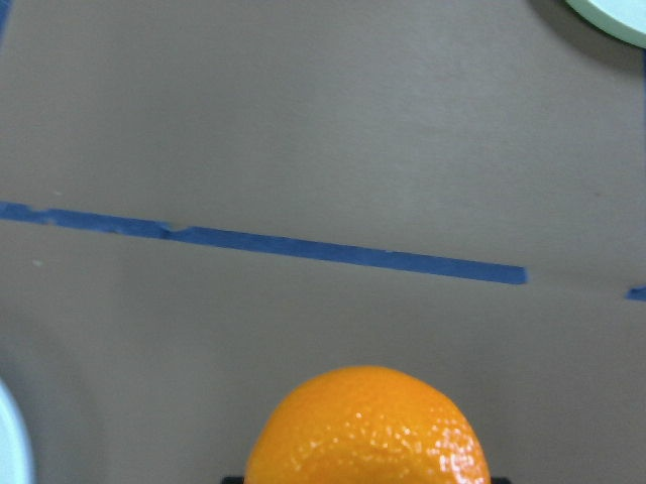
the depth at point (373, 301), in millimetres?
Approximately 259 mm
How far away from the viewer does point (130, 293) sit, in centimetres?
Approximately 25.7 cm
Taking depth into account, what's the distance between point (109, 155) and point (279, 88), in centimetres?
Approximately 10.7 cm
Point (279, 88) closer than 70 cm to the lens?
Yep
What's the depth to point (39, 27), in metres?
Approximately 0.286 m
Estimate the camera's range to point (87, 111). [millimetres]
Approximately 277 mm
